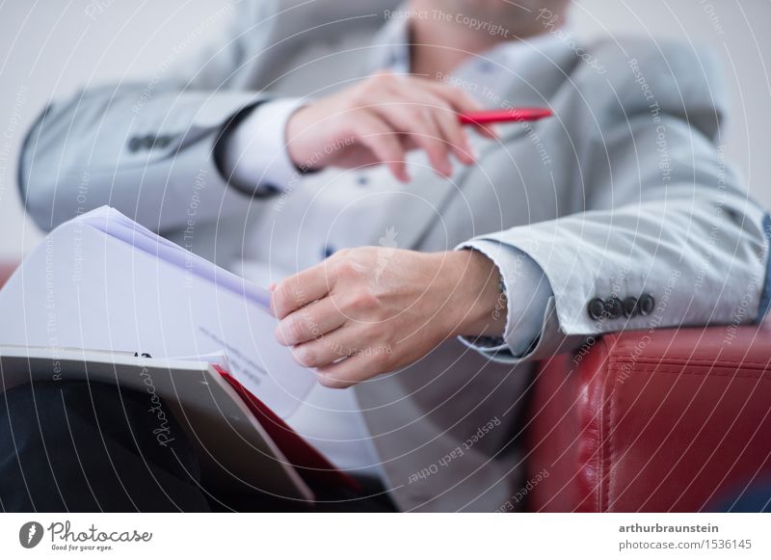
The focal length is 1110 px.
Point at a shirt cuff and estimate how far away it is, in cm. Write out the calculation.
Pixel: (517, 297)
Edge pixels: (511, 246), (518, 356)
Apparent size = sqrt((518 - 511)^2 + (356 - 246)^2) = 110 px
Physical size ≈ 7.1 cm
Distance = focal length * physical size / apparent size = 1110 * 7.1 / 110 = 71.6 cm
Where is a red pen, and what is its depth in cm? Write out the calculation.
Pixel: (504, 116)
Edge pixels: (458, 119), (552, 113)
Apparent size = sqrt((552 - 458)^2 + (119 - 113)^2) = 94 px
Physical size ≈ 6.8 cm
Distance = focal length * physical size / apparent size = 1110 * 6.8 / 94 = 80.3 cm
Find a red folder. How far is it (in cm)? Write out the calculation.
Pixel: (291, 441)
Edge pixels: (212, 364), (358, 490)
Apparent size = sqrt((358 - 212)^2 + (490 - 364)^2) = 193 px
Physical size ≈ 12.6 cm
Distance = focal length * physical size / apparent size = 1110 * 12.6 / 193 = 72.5 cm
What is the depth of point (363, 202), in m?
0.827
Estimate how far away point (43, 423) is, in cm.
65.0
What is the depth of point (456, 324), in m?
0.714
